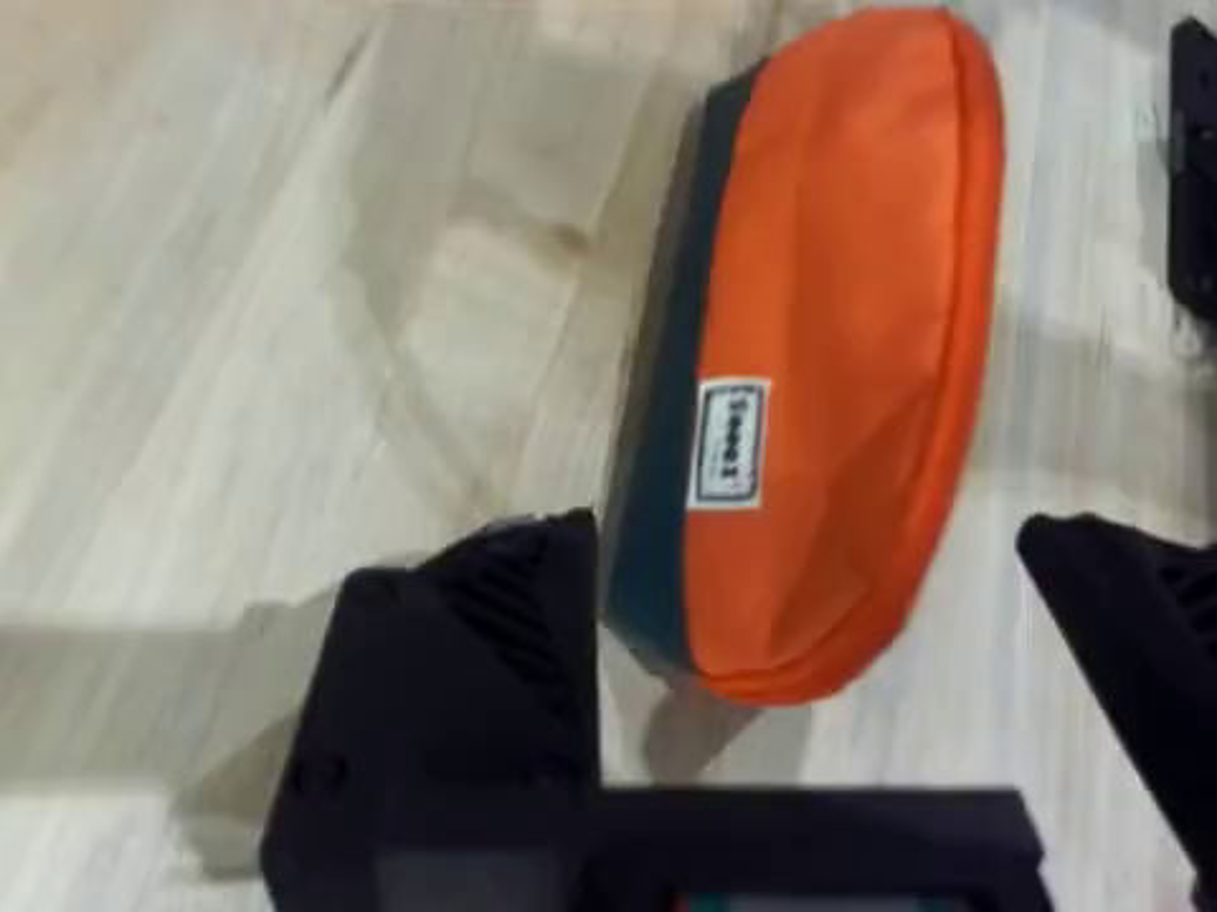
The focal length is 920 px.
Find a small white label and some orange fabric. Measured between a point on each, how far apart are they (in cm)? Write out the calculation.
Small white label: pixel (728, 429), depth ≈ 23.7 cm
Orange fabric: pixel (848, 312), depth ≈ 22.7 cm
Offset across the image ≈ 4.0 cm
Depth offset = 23.7 - 22.7 = 1.0 cm
Total distance = √(offset across the image² + depth offset²) = √(4.0² + 1.0²) = 4.1 cm
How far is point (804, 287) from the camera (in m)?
0.237
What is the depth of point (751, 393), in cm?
23.6
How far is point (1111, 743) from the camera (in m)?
0.358
